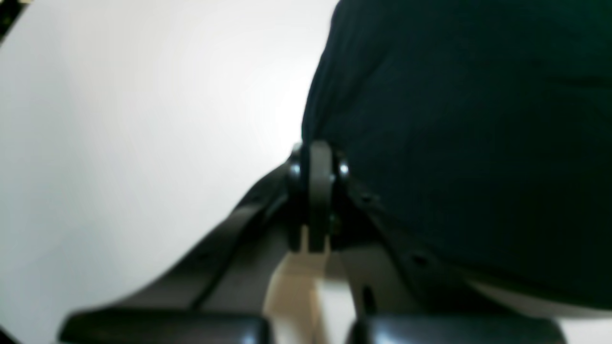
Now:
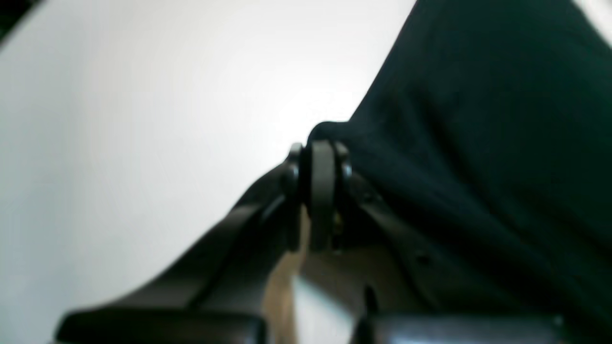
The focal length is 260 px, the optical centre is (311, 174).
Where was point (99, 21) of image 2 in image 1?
out of view
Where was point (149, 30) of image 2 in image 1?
out of view
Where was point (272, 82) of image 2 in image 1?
out of view
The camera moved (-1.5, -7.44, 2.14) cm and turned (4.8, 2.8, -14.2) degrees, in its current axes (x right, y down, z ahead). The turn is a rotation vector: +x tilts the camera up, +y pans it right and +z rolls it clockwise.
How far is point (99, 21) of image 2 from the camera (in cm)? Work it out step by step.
Same point in image 1: out of view, so can't triangulate
Estimated depth ≈ 18.7 cm
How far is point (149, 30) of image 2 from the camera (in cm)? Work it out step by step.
Same point in image 1: out of view, so can't triangulate
Estimated depth ≈ 19.0 cm
